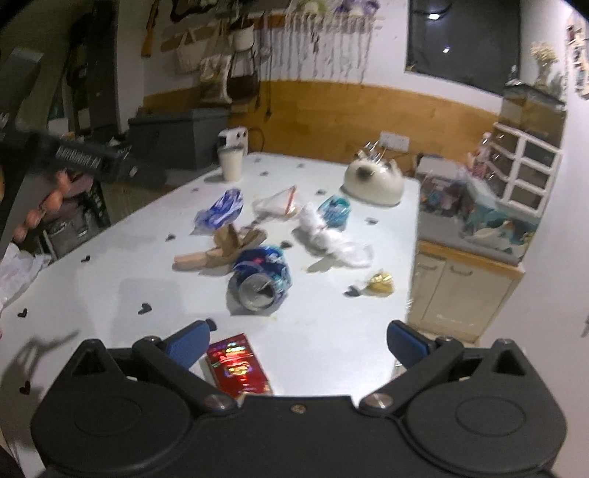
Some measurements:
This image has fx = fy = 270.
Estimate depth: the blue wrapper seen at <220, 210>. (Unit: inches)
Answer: Around 23.5 in.
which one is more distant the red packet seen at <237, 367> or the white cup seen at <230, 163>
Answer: The white cup is deeper.
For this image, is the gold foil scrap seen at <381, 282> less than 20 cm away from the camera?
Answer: no
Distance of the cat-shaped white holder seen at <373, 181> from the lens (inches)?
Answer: It's 26.3 in away.
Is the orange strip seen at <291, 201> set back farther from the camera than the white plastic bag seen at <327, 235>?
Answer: yes
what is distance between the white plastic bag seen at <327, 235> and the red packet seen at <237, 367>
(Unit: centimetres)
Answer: About 28.7 cm.
